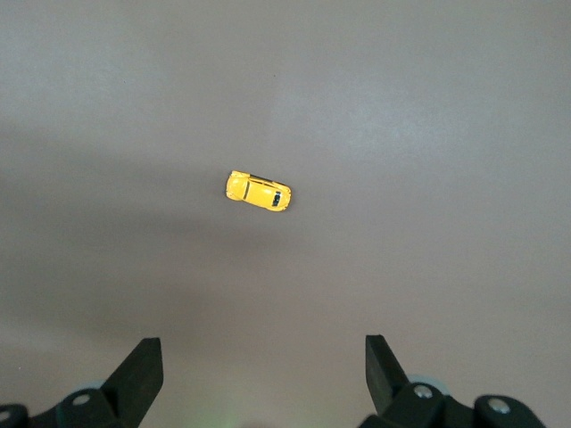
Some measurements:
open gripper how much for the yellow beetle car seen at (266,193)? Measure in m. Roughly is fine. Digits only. 0.04
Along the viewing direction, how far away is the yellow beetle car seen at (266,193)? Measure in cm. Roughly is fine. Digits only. 54
